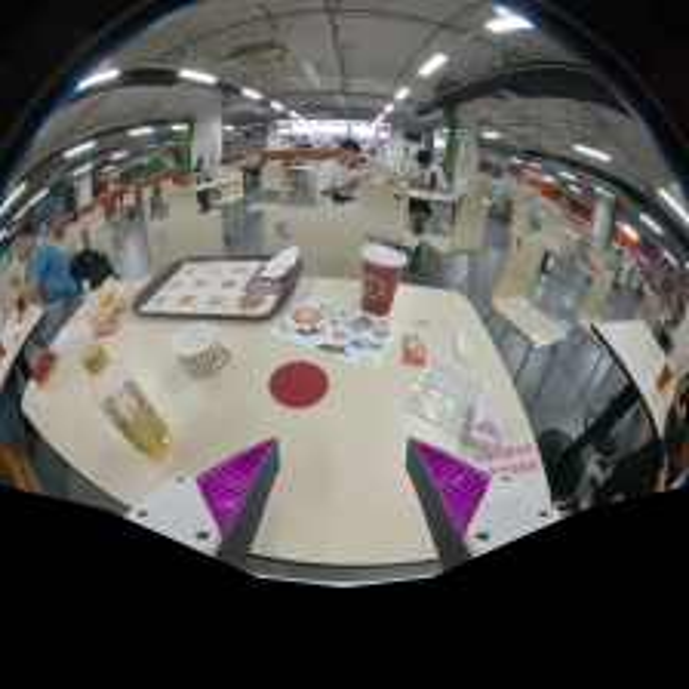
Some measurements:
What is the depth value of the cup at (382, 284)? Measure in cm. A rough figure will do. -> 49 centimeters
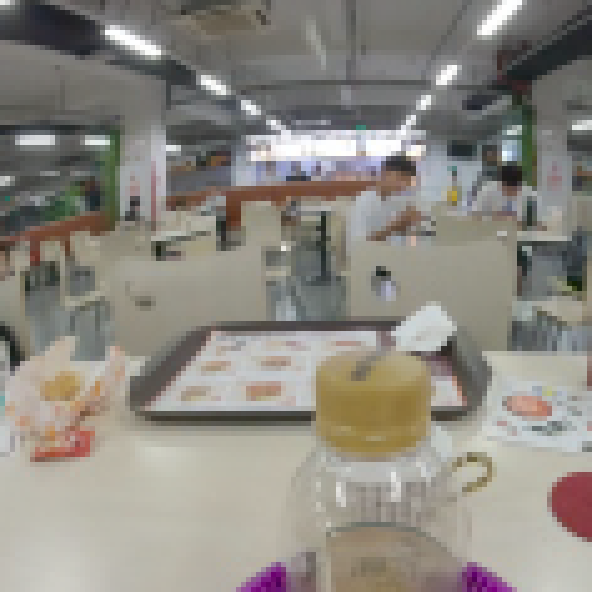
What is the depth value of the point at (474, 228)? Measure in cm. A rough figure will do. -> 169 centimeters
